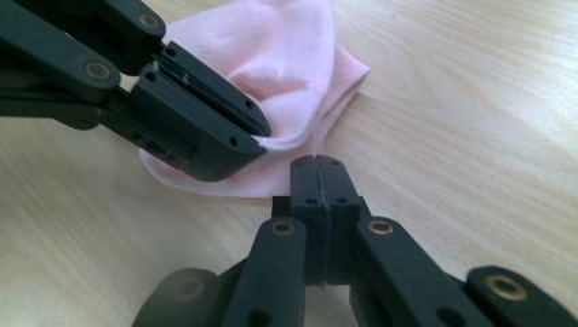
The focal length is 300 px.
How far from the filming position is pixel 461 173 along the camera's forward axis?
4.57 inches

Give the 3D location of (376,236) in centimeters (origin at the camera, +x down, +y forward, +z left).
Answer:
(1.5, 6.2, -1.9)

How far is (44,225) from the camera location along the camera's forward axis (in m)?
0.118

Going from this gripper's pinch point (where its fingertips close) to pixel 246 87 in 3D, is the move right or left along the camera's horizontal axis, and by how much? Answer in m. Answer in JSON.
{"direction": "left", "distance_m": 0.025}

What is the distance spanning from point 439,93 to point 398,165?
0.149 ft

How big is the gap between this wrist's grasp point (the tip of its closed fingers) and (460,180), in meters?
0.058

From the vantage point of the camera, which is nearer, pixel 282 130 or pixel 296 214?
pixel 296 214

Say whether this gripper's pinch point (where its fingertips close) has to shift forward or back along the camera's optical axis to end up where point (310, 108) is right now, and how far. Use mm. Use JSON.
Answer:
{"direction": "back", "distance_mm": 22}

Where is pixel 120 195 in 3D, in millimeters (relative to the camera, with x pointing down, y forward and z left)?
(13, 122, 69)

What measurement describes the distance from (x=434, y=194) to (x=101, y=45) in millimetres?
124

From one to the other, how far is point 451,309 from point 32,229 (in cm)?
14.7

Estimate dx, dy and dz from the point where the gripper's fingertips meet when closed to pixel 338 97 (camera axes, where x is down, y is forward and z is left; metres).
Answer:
(-0.034, 0.011, -0.012)

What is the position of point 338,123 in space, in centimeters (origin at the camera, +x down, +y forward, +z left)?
(-1.8, 13.1, -2.2)

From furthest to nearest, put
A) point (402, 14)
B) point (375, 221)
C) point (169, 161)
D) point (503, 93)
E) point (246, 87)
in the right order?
point (402, 14) > point (503, 93) > point (246, 87) > point (169, 161) > point (375, 221)

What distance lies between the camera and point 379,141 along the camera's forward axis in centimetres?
12.6

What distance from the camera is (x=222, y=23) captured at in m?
0.119

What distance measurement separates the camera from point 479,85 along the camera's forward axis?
138 mm

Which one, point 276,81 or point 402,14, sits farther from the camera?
point 402,14

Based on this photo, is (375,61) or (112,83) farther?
(375,61)

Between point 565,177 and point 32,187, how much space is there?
21.7cm

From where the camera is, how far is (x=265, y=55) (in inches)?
4.56

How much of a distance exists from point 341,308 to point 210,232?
0.053 meters

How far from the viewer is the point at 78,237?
114mm

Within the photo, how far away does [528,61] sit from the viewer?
0.143m

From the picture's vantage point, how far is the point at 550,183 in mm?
112

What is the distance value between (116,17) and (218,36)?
1.65 inches

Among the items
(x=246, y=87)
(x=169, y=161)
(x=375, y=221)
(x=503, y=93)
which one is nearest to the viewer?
(x=375, y=221)
